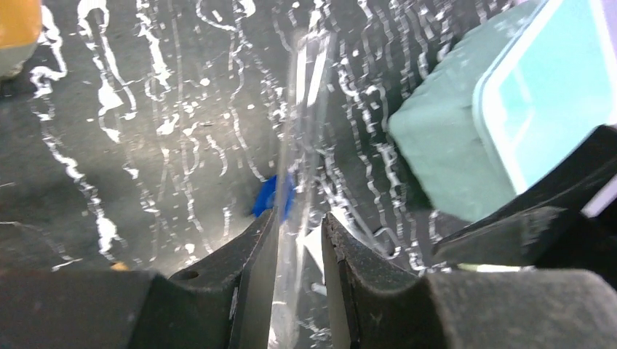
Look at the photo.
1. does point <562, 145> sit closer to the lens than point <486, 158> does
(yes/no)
no
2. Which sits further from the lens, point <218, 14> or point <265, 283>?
point <218, 14>
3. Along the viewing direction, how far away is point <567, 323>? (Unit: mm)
30 millimeters
